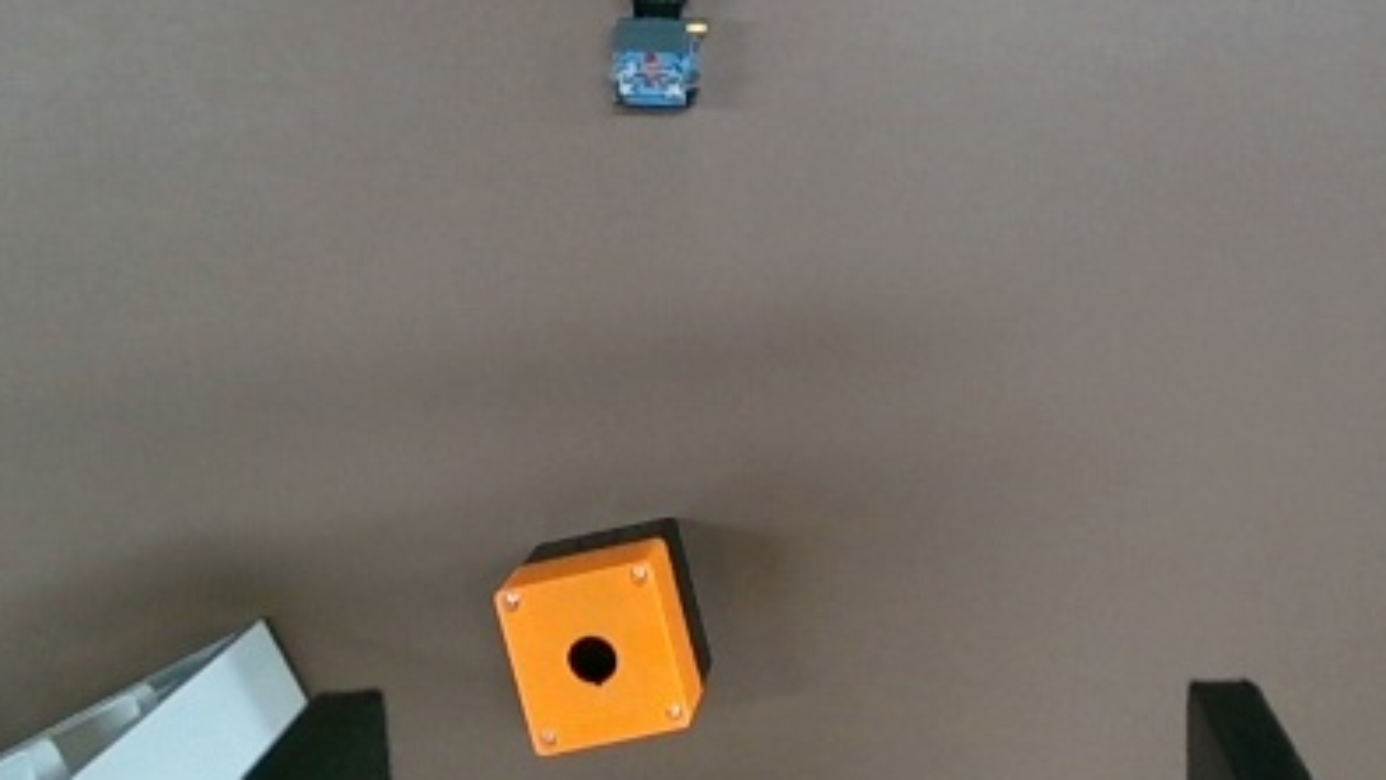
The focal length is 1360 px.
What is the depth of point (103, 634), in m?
0.675
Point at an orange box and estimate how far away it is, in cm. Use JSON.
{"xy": [603, 631], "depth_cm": 59.9}
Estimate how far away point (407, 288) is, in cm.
65.1
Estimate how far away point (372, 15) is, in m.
0.638
